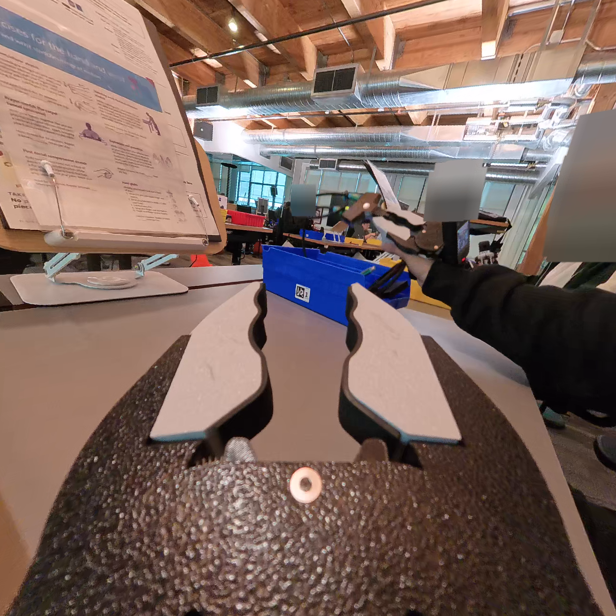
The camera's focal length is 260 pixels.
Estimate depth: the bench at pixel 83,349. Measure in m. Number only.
0.274
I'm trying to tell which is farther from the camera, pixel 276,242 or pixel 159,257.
pixel 276,242
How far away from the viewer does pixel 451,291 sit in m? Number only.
0.441
